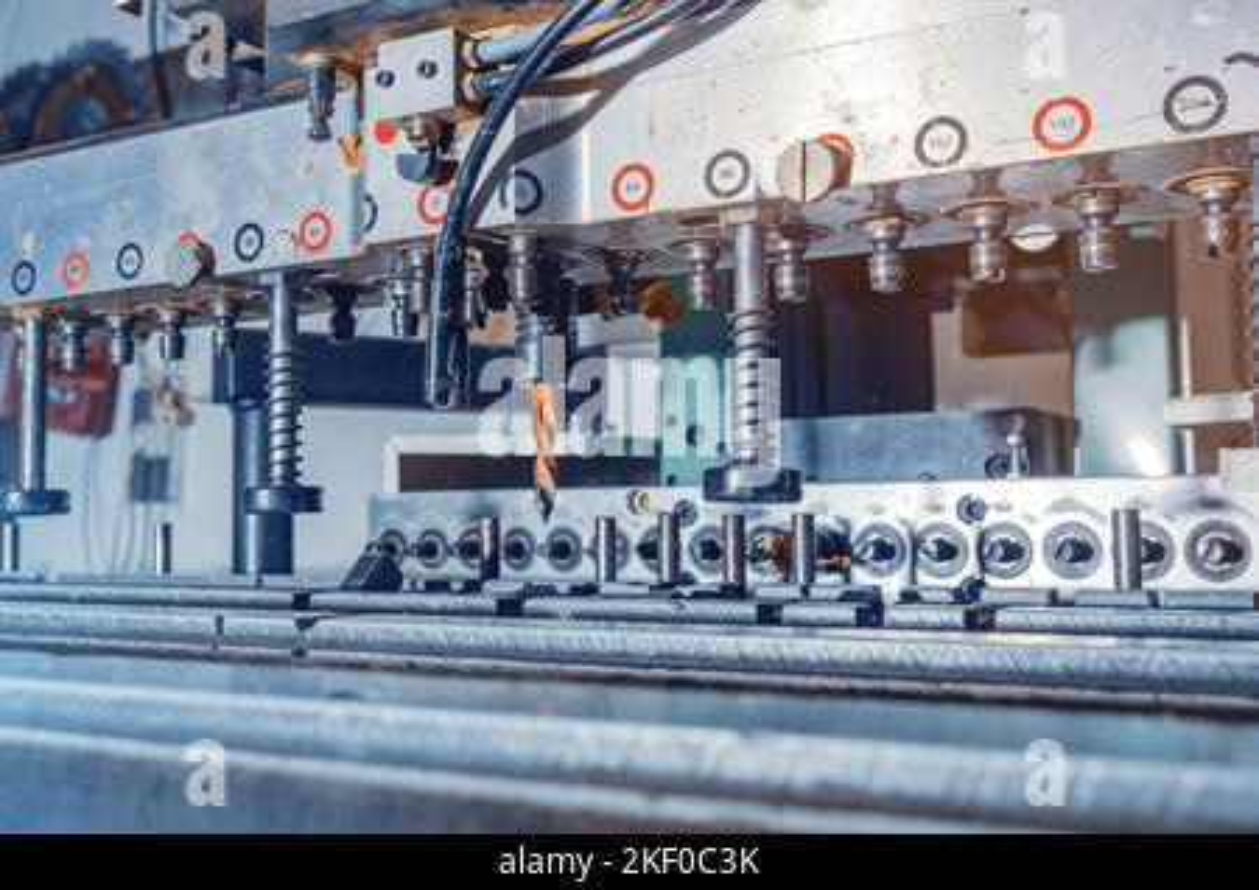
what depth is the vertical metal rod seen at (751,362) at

562 millimeters

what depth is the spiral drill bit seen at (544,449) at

622 millimeters

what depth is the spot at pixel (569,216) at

592 millimeters

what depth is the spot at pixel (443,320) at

575 millimeters

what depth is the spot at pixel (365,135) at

620 millimeters

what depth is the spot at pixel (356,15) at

590 millimeters

